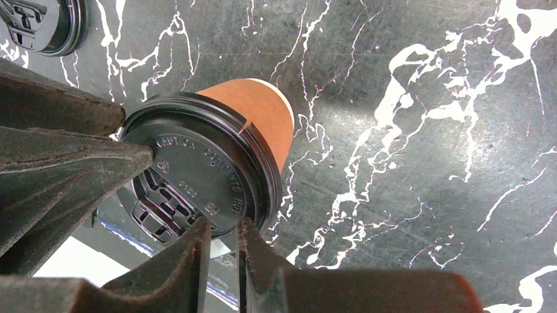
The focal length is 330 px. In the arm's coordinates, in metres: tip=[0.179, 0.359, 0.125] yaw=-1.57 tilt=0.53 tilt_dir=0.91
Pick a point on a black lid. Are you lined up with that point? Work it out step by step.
Black lid: pixel (212, 178)
Spot straight below the gripper: (229, 213)
Error right in the picture: about -0.008 m
Error up in the picture: about 0.018 m
Picture right, in the arm's axes = (cos(yaw), sin(yaw)) = (cos(-1.57), sin(-1.57)) = (0.001, -1.000)
Picture up, in the arm's axes = (-sin(yaw), cos(yaw)) = (1.000, 0.001)
Move = error right * picture right + error up * picture up = -0.008 * (0.001, -1.000) + 0.018 * (1.000, 0.001) = (0.018, 0.008) m
New position = tip + move = (0.179, 0.359) + (0.018, 0.008) = (0.197, 0.367) m
Distance to move = sqrt(0.018^2 + 0.008^2) = 0.01970 m
Lined up (within 0.02 m)? 0.01970 < 0.02, so yes
